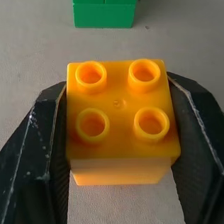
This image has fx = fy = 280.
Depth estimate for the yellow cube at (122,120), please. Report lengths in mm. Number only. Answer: 82
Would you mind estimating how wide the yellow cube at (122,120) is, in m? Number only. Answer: 0.031
